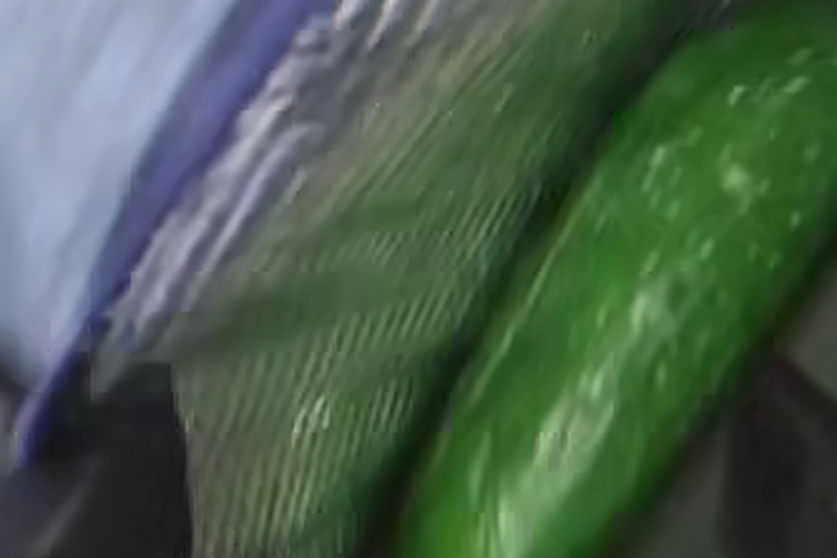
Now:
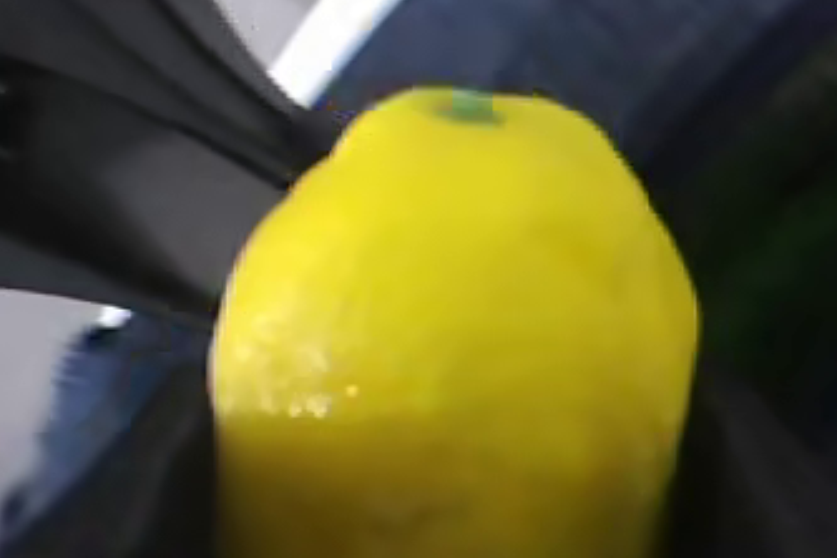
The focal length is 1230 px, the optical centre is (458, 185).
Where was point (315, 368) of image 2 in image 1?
out of view
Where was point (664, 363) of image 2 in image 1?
moved
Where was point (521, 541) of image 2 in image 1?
out of view
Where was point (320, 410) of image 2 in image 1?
out of view
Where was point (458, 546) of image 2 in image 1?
out of view
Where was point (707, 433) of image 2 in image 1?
on the gripper
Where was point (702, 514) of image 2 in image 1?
on the gripper
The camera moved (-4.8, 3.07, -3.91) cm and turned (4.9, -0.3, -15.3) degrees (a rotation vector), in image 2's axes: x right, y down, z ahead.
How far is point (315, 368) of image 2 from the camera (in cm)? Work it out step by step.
Same point in image 1: out of view, so can't triangulate
Estimated depth ≈ 10.0 cm
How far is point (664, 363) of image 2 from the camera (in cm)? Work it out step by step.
Same point in image 1: it moved, so can't triangulate
Estimated depth ≈ 10.6 cm
